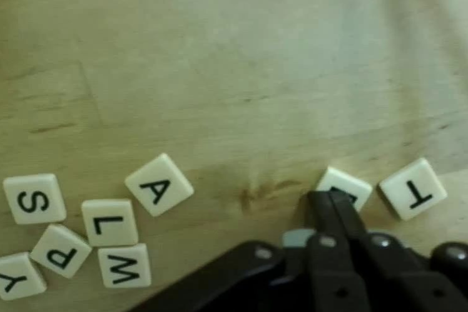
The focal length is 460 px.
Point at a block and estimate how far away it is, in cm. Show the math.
Location: (159, 185)
Edge pixels: (137, 200), (181, 171)
Apparent size = sqrt((181 - 137)^2 + (200 - 171)^2) = 53 px
Actual size: about 2.0 cm
Depth = focal length * actual size / apparent size = 460 * 2.0 / 53 = 17.4 cm
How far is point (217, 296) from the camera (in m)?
0.102
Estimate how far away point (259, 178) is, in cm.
17.1
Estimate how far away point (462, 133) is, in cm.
16.3
